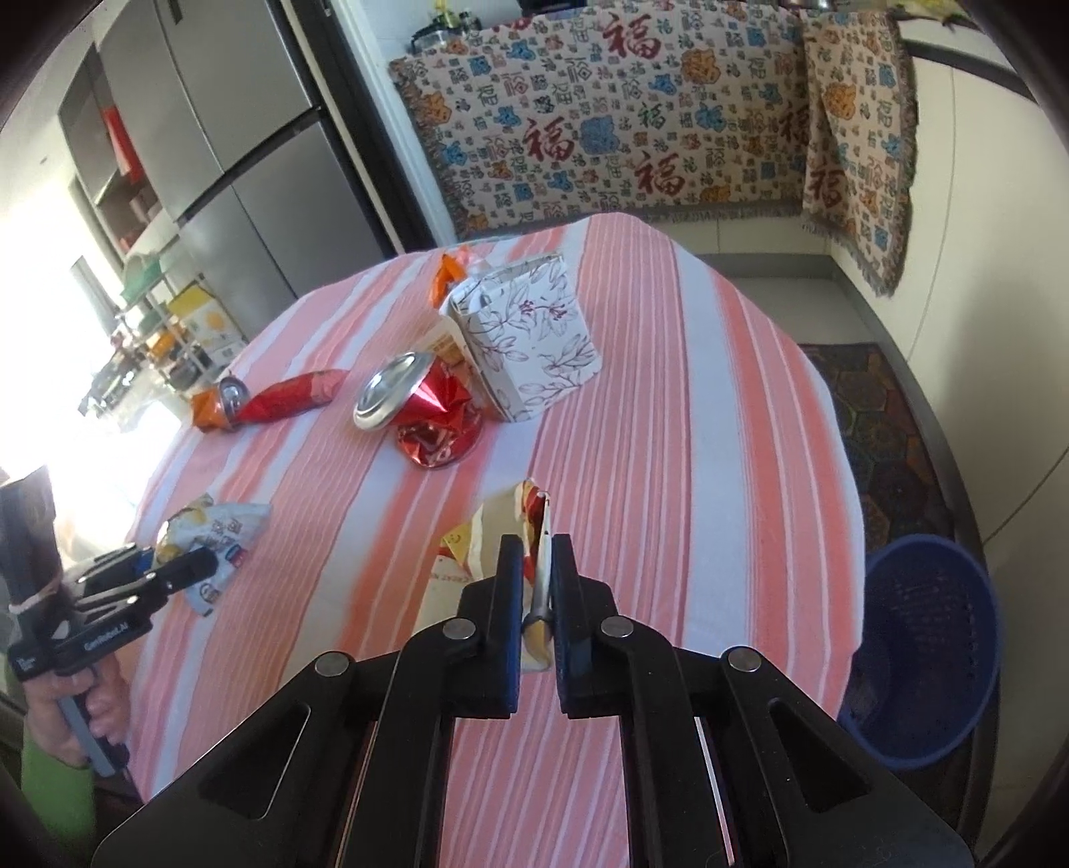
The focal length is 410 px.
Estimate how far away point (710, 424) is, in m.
0.198
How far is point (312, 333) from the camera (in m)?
0.405
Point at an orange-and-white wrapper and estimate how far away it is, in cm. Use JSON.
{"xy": [466, 559], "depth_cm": 13.1}
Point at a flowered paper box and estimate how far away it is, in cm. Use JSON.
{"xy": [518, 314], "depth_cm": 19.8}
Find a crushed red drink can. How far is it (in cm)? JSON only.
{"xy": [413, 393], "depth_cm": 21.1}
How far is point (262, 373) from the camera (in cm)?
38.7
